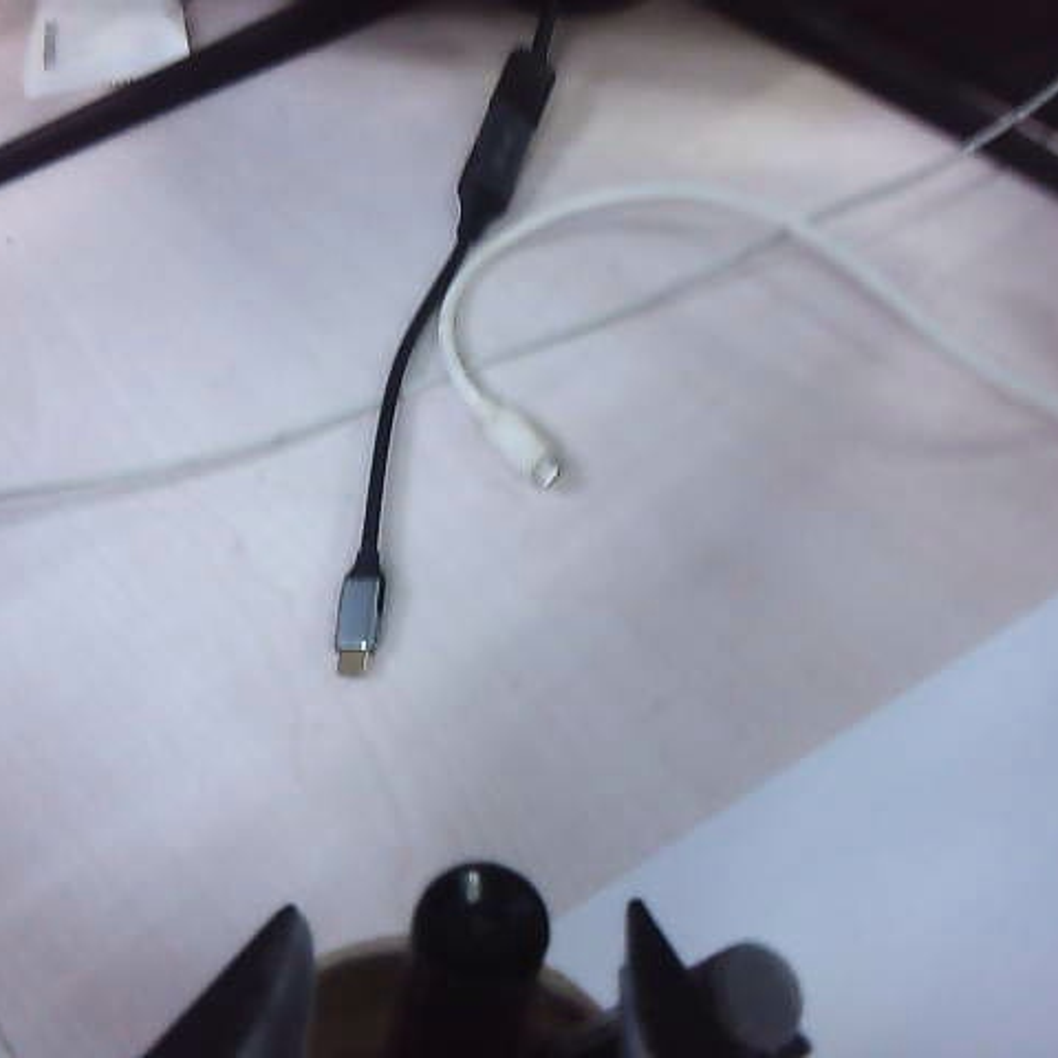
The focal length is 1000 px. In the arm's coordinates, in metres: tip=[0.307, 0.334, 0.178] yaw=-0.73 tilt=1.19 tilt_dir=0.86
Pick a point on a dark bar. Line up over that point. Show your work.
Dark bar: at (953, 109)
Where the gripper would land: (484, 949)
Error right in the image ≈ 0.148 m
Error up in the image ≈ 0.340 m
Image right, in the arm's axes = (cos(yaw), sin(yaw)) = (cos(-0.73), sin(-0.73)) = (0.745, -0.667)
Image up, in the arm's axes = (-sin(yaw), cos(yaw)) = (0.667, 0.745)
Move = error right × image right + error up × image up = 0.148 × (0.745, -0.667) + 0.340 × (0.667, 0.745) = (0.337, 0.155) m
New position = tip + move = (0.307, 0.334) + (0.337, 0.155) = (0.644, 0.489) m
Distance to move = √(0.337² + 0.155²) = 0.371 m
Lined up already (within 0.02 m)? 0.371 ≥ 0.02, so no
